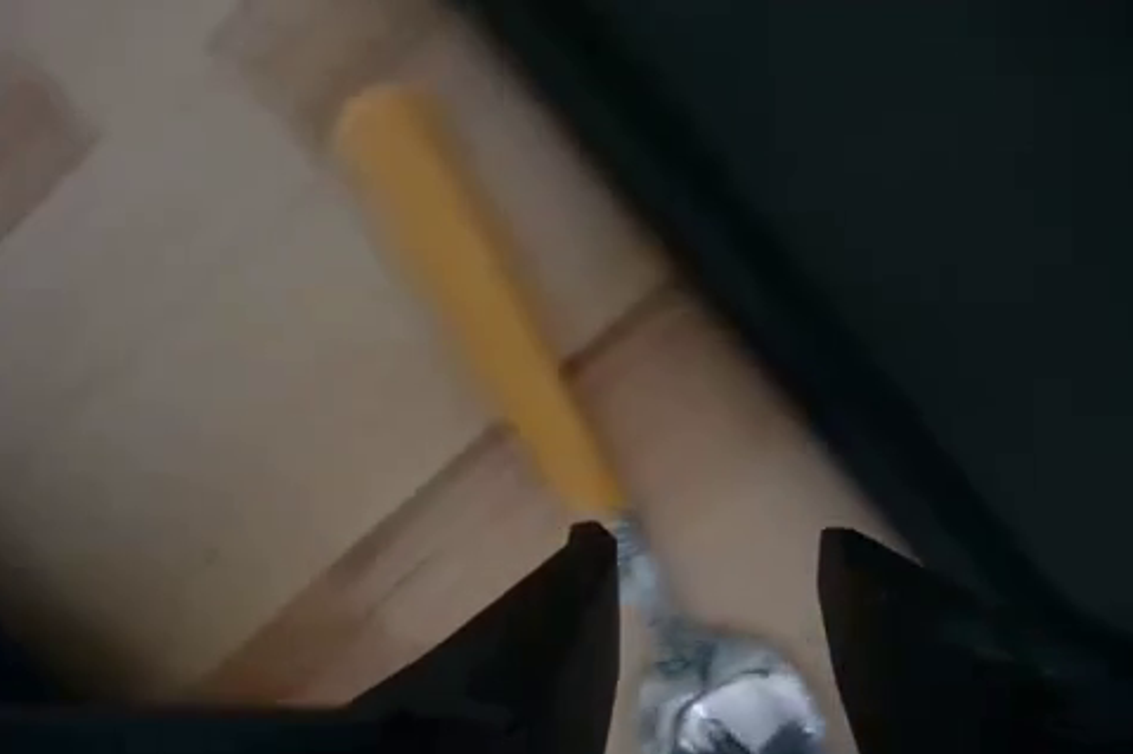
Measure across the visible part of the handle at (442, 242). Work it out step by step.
Physical size ≈ 9.9 cm
Opposite edges: (366, 90), (576, 508)
Size in pixels = √((576 - 366)² + (508 - 90)²) = 468 px
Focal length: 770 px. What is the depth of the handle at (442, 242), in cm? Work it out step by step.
Distance from the camera = focal length · physical size / size in pixels = 770 · 9.9 / 468 = 16.3 cm
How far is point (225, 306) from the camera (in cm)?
16.2
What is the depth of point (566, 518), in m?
0.179
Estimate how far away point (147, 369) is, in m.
0.164
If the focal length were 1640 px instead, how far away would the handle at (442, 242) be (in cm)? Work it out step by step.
Distance from the camera = focal length · physical size / size in pixels = 1640 · 9.9 / 468 = 34.7 cm
